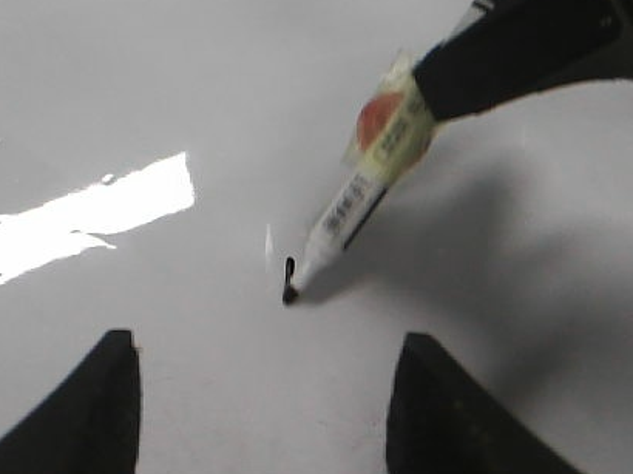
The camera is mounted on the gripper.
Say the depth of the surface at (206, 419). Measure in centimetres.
approx. 26.5 centimetres
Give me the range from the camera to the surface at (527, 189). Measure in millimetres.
approx. 397 millimetres
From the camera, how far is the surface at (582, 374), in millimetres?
approx. 354 millimetres
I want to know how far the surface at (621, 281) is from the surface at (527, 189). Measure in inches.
approx. 2.5 inches
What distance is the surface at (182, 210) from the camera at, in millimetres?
approx. 297 millimetres
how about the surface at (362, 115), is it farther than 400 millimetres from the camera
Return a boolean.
false
